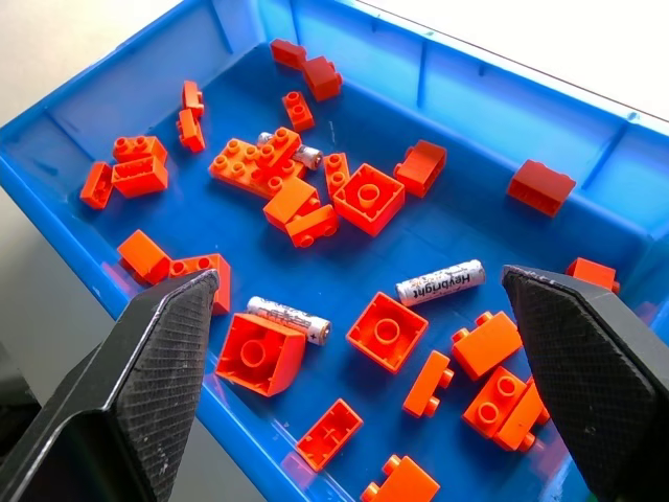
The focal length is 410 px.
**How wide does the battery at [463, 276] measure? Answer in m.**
I'd say 0.013 meters.

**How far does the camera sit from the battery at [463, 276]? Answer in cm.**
Roughly 20.9 centimeters from the viewpoint.

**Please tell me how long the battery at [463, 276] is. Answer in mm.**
Roughly 45 millimeters.

